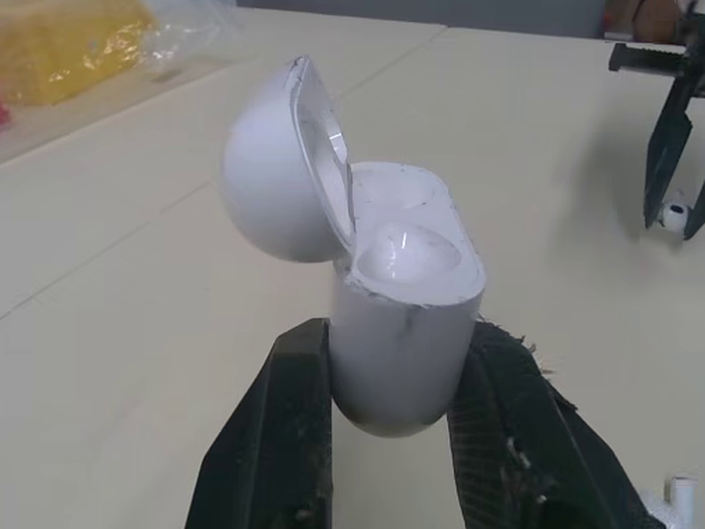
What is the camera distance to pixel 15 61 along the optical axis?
436mm

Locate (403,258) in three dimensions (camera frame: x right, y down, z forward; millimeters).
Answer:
(7, -1, 72)

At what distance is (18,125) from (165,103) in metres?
0.118

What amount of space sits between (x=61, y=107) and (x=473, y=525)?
0.510 metres

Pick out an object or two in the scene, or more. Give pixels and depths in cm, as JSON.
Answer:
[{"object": "earbud case", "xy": [401, 326], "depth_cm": 6.8}]

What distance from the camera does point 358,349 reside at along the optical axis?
7.3 centimetres

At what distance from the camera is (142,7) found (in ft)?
1.707

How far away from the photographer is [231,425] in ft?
0.220

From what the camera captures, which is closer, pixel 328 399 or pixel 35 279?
pixel 328 399

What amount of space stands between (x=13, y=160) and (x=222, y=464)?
1.358 feet

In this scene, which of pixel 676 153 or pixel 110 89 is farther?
pixel 110 89

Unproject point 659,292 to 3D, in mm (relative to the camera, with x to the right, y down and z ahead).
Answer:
(138, 13, 245)

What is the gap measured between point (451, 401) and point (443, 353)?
0.50 inches

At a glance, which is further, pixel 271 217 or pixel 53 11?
pixel 53 11

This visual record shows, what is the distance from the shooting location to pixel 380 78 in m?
0.497

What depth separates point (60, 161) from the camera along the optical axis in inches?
15.26

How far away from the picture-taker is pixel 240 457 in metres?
0.063

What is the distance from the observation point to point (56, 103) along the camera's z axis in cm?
47.0
